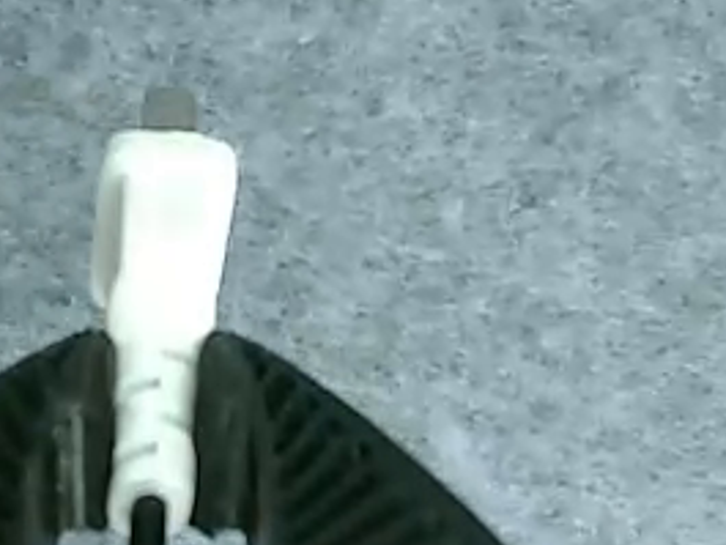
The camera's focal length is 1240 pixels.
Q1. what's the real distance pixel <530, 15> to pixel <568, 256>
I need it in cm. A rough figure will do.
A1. 5 cm.

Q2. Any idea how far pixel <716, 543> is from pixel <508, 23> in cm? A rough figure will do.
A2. 12 cm.

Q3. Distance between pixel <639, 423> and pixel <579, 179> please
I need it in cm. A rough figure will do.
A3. 6 cm.

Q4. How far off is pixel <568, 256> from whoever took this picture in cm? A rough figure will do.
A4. 22 cm.

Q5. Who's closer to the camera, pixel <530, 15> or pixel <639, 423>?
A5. Pixel <530, 15>.

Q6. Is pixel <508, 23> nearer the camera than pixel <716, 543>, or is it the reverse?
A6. Pixel <508, 23>.

